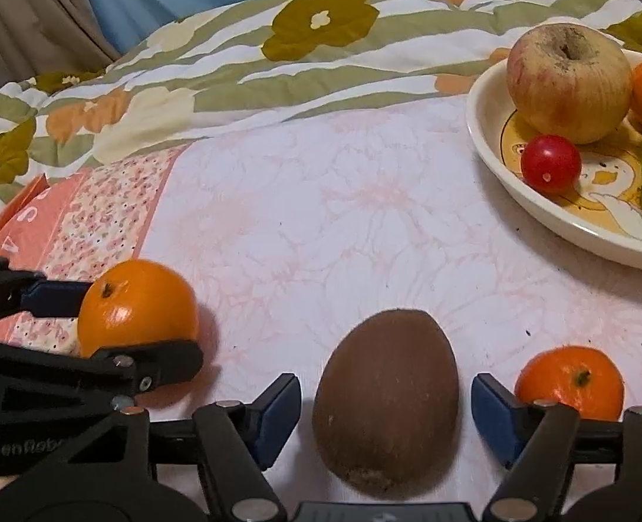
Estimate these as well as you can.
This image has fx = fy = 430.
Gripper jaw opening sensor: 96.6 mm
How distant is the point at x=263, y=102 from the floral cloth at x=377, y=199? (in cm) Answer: 55.8cm
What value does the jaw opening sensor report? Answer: 96.6 mm
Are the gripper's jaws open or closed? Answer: Open
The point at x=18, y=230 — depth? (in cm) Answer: 32.0cm
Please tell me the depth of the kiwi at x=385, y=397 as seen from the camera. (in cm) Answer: 12.8cm
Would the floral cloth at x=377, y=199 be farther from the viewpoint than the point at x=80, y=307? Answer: yes
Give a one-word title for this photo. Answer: Fruit
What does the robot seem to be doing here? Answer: Reaching to grasp the brown oval object
